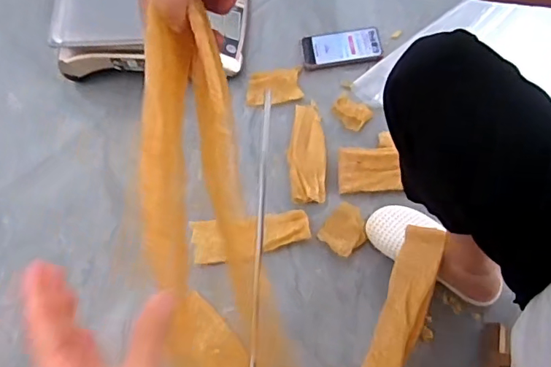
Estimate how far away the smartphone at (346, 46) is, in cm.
100.6
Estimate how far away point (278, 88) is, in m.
0.95
